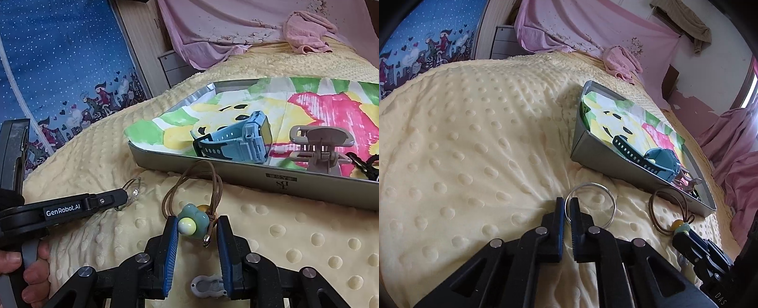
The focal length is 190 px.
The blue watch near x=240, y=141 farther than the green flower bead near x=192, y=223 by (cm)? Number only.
5.3
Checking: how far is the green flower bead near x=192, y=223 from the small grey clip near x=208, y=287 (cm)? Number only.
4.0
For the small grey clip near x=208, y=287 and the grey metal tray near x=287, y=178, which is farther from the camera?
grey metal tray
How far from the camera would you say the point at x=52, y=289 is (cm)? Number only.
10.7
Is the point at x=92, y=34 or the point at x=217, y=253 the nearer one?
point at x=217, y=253
